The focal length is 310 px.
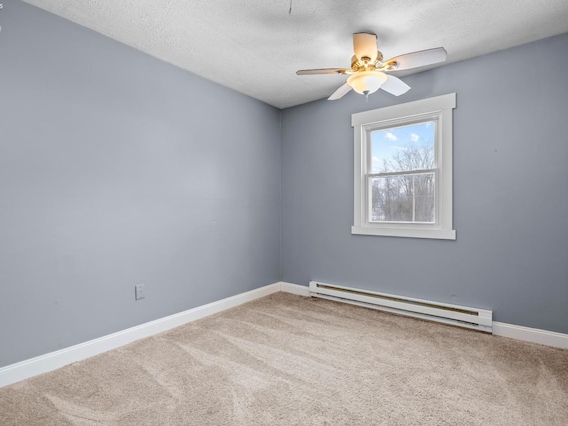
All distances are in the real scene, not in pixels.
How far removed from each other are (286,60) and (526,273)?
2.88 m

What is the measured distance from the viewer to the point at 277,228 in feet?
14.2

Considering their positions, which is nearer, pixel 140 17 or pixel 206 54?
pixel 140 17

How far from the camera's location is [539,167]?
261cm

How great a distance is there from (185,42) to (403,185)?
2578 millimetres

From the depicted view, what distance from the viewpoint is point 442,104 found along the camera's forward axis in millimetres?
3054

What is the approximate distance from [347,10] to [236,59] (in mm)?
1166

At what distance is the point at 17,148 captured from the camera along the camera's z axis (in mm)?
2081

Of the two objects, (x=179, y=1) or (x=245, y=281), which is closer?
(x=179, y=1)

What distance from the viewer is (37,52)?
7.12 feet

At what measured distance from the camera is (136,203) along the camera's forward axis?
2753 millimetres

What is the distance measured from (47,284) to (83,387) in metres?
0.76

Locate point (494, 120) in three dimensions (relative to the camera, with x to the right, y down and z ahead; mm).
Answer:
(1919, -842, 2806)

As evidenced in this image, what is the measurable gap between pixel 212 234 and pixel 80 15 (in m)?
2.18

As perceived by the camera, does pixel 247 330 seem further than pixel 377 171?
No

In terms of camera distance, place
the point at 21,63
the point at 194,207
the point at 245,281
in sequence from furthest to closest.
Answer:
the point at 245,281, the point at 194,207, the point at 21,63

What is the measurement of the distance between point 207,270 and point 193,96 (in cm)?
186

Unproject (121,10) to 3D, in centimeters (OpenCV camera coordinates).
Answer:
(-117, -146, 222)

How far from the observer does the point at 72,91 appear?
2.34 m

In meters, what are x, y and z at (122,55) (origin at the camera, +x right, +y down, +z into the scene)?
(-1.39, -1.35, 2.65)

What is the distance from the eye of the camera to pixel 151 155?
2.86m

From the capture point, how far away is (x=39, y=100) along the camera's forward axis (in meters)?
2.18

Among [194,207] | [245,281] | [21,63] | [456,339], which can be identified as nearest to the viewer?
[21,63]
